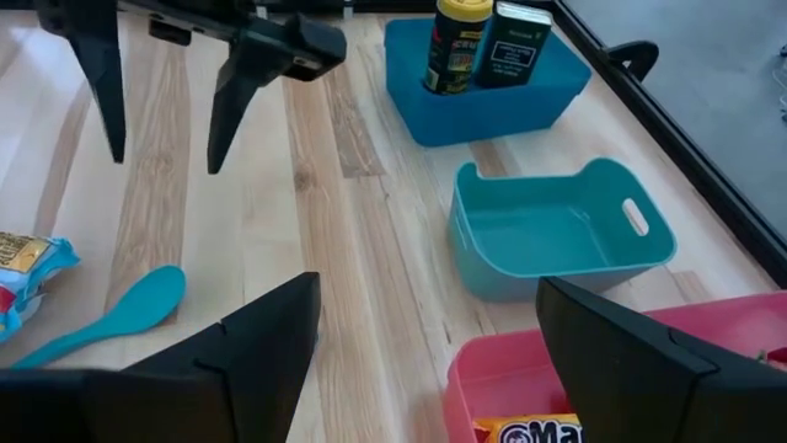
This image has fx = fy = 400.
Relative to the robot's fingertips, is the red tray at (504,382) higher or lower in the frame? Lower.
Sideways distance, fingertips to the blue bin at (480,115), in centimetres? Right by 7.0 cm.
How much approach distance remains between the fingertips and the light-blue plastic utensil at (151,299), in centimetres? 13.2 cm.
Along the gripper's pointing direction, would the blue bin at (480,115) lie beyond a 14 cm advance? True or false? True.
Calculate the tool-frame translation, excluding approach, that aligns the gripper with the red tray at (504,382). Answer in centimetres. Right by 6.4 cm / down by 13.9 cm.
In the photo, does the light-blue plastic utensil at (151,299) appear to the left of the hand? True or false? True.
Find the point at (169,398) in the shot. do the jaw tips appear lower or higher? Higher.
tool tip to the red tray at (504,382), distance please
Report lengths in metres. 0.193 m.
